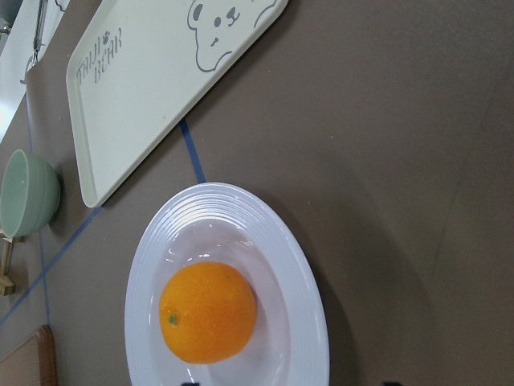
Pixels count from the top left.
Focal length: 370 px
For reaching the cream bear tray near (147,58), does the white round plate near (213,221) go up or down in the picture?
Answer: Up.
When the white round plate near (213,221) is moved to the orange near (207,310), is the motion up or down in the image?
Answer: Down.
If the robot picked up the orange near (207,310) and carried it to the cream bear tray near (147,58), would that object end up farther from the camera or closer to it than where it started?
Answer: Farther.
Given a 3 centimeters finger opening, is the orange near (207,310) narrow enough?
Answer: No.
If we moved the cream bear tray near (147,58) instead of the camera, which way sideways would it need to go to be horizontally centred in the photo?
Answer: Right.
